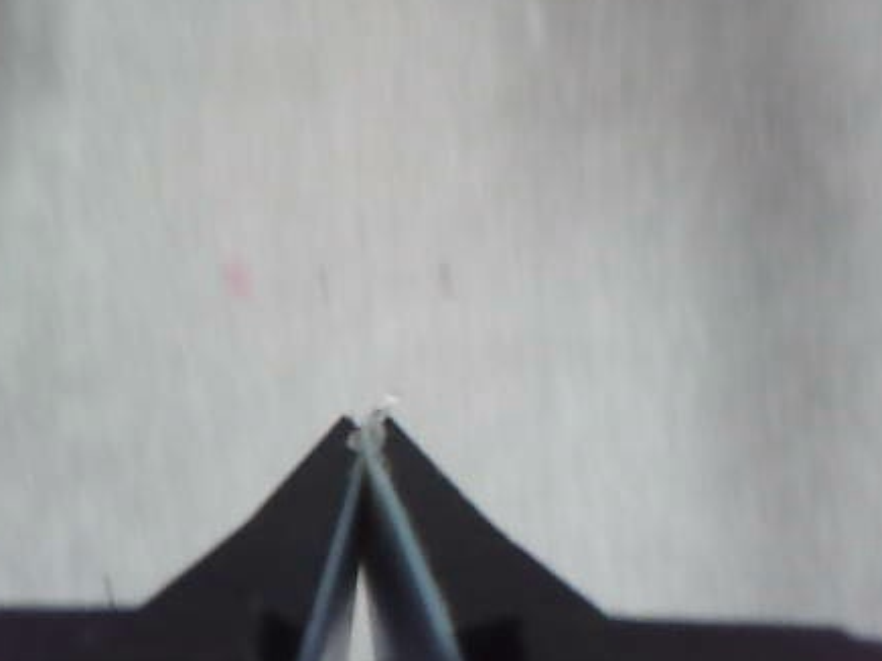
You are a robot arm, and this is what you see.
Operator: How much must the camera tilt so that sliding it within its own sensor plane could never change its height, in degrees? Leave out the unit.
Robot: 10
